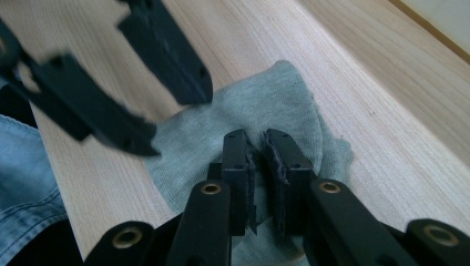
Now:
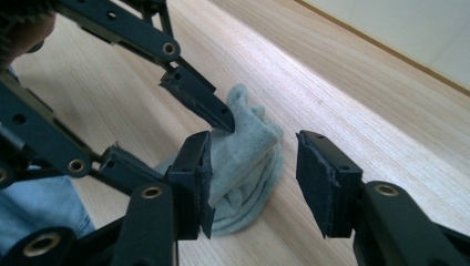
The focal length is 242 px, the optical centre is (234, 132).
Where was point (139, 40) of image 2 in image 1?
moved
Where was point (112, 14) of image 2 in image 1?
moved
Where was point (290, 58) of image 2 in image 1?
[343, 49]
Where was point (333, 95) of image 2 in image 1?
[389, 108]
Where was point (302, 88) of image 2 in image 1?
[351, 91]
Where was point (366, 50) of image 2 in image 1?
[441, 57]
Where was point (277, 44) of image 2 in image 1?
[328, 29]
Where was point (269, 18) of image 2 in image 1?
out of view
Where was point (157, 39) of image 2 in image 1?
moved
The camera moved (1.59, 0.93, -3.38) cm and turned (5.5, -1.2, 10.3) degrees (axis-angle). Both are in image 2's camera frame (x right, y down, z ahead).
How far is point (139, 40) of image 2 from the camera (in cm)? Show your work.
Match in image 1: it moved, so can't triangulate
Depth by eye ≈ 9.8 cm
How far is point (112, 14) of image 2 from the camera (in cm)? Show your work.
Match in image 1: it moved, so can't triangulate
Depth by eye ≈ 9.4 cm
